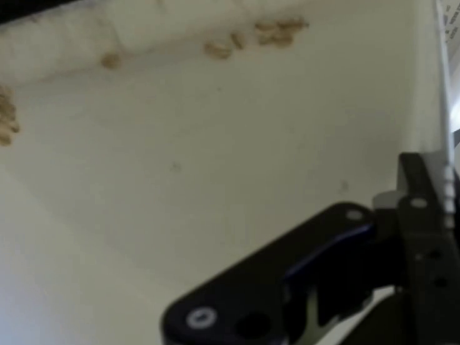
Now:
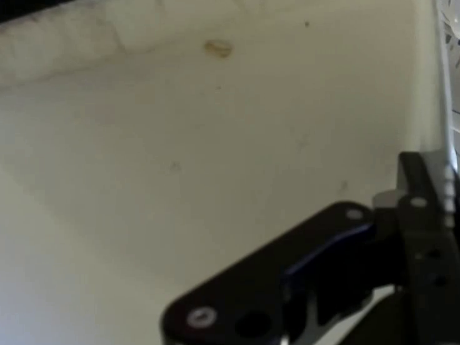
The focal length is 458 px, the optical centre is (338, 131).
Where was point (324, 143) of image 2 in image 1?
[202, 214]
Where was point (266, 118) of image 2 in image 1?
[146, 191]
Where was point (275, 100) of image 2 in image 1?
[153, 175]
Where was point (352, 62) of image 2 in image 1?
[223, 142]
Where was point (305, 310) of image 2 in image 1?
on the gripper
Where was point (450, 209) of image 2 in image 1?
on the gripper
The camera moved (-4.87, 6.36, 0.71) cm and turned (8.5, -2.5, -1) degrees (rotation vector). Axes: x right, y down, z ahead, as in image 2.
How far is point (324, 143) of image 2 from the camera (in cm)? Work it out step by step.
In image 1: (202, 214)
Lens distortion: small
Corrected for the turn = (202, 214) rotated by (-8.5, 2.5, 1) degrees = (217, 283)
Disparity in y = 283 - 143 = 140 px
Pixels from centre = 283 - 131 = 152 px
Depth = (focal length * move down - pixels from centre * move ahead) / disparity = (458 * 6.36 - 152 * 0.71) / 140 = (2912.88 - 107.92) / 140 = 2804.96 / 140 = 20.0 cm
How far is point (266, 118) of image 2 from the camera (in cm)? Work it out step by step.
In image 1: (146, 191)
Lens distortion: small
Corrected for the turn = (146, 191) rotated by (-8.5, 2.5, 1) degrees = (162, 257)
Disparity in y = 257 - 118 = 139 px
Pixels from centre = 257 - 131 = 126 px
Depth = (focal length * move down - pixels from centre * move ahead) / disparity = (458 * 6.36 - 126 * 0.71) / 139 = (2912.88 - 89.46) / 139 = 2823.42 / 139 = 20.3 cm
